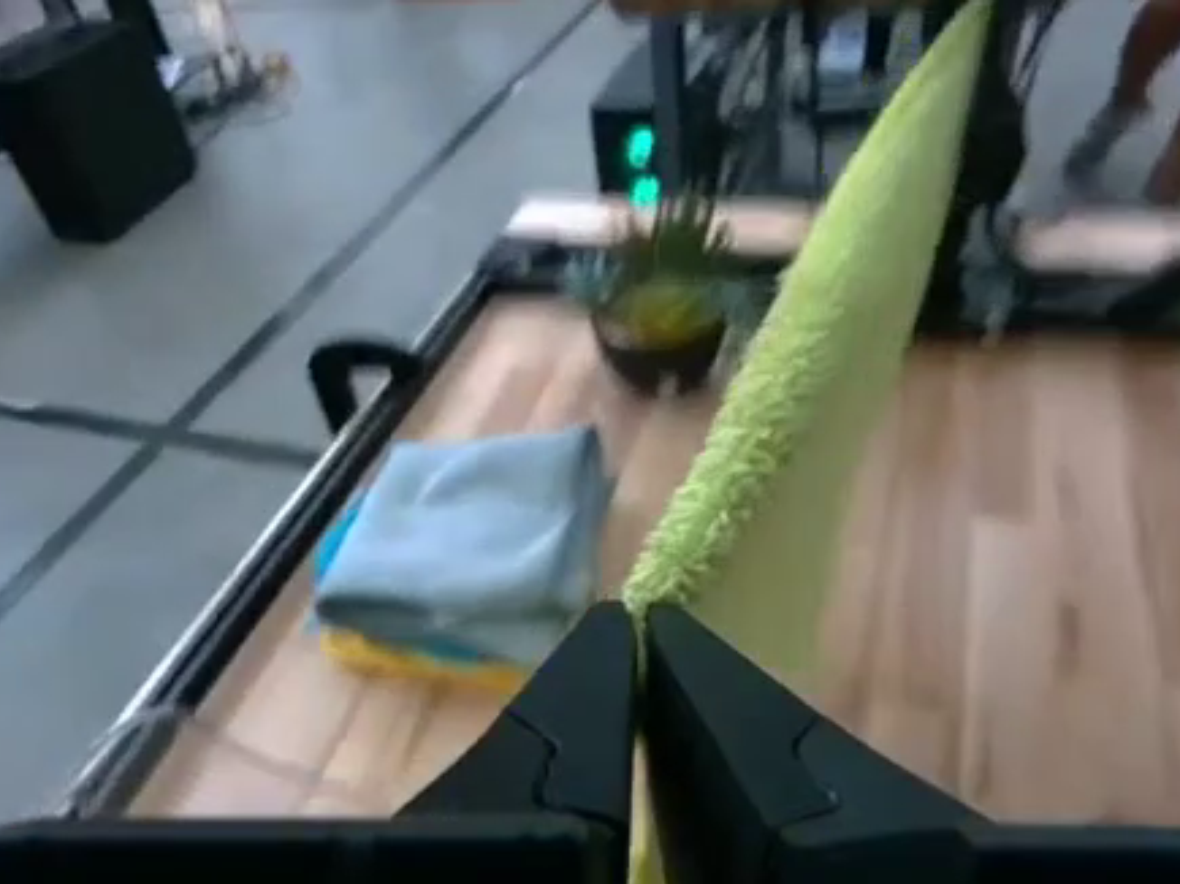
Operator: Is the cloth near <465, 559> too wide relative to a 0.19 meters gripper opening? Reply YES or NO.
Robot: NO.
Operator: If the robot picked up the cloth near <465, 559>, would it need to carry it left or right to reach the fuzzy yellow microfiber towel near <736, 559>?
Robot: right
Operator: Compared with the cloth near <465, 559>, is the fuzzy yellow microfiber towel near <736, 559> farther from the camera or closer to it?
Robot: closer
